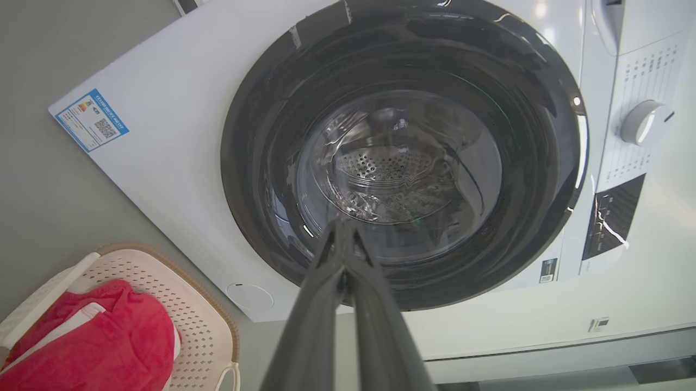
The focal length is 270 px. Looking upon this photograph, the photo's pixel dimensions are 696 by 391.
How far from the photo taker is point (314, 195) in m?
0.423

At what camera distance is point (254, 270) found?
21.53 inches

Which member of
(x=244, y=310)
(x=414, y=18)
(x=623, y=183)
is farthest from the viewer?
(x=244, y=310)

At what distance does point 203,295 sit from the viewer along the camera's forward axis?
0.403 metres

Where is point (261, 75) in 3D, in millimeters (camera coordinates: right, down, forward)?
(-91, -123, 285)

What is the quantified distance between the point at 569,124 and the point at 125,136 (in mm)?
584

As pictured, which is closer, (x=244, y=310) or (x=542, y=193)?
(x=542, y=193)

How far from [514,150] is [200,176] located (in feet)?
1.461

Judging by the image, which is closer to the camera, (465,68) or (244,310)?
(465,68)

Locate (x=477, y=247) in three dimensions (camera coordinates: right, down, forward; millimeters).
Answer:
(212, 94, 417)

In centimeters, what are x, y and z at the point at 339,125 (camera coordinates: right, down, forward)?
(-0.8, -8.5, 35.4)

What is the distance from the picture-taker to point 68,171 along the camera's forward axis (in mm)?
399

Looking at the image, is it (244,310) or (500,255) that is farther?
(244,310)

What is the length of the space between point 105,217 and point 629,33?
76.6cm

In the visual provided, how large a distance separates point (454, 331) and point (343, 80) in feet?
4.567

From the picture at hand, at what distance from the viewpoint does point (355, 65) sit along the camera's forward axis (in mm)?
282

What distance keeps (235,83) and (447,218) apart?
1.205ft

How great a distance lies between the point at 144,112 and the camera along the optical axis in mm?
353

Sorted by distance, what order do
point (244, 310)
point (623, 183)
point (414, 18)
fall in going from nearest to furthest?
point (414, 18)
point (623, 183)
point (244, 310)

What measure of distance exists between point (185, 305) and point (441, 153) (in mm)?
450

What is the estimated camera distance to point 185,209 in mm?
461

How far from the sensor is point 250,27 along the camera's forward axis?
0.925 ft

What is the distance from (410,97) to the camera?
31.8 centimetres
